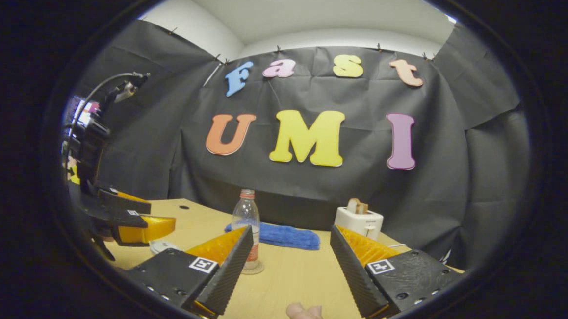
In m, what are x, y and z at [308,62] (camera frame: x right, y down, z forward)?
(0.171, -0.816, 0.955)

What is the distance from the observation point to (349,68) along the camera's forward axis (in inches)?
32.17

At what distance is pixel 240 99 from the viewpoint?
1053 millimetres

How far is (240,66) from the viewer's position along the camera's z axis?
1243 mm

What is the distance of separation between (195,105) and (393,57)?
1.666 m

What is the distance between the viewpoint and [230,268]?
0.242 ft

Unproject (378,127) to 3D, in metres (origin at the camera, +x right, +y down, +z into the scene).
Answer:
(0.459, -0.178, 0.655)

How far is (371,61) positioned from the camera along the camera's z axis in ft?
2.511

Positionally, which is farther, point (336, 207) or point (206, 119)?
point (206, 119)

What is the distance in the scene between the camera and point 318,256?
40.0cm

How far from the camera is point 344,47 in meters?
0.874

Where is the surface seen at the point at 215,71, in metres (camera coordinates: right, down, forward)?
(-0.786, -1.102, 1.365)

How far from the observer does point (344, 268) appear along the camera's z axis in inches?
3.24

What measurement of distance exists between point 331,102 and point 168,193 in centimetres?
133.7

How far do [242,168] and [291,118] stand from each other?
41.3cm

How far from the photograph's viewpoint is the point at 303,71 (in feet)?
3.089

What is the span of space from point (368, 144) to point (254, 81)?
0.966 meters

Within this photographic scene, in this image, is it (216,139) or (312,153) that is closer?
(312,153)

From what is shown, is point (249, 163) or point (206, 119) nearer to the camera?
point (249, 163)

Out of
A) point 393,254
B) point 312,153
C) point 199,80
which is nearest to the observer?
point 393,254

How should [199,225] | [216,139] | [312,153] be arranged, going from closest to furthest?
[199,225], [312,153], [216,139]

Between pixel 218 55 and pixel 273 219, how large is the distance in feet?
6.603

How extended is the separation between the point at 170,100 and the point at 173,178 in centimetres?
72.1
